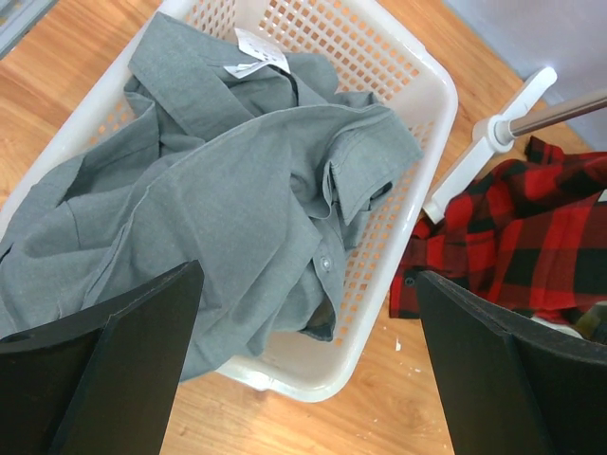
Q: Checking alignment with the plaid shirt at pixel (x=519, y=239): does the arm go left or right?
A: Hmm, right.
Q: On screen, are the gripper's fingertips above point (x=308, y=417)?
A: Yes.
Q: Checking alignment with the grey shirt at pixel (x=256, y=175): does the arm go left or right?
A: Hmm, left.
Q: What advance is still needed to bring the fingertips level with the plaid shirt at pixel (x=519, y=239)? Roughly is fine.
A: 16cm along the approach axis.
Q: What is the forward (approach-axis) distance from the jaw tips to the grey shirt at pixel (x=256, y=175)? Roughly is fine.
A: 10cm from the fingertips.
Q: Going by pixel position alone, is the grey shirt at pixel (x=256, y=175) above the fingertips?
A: Yes.
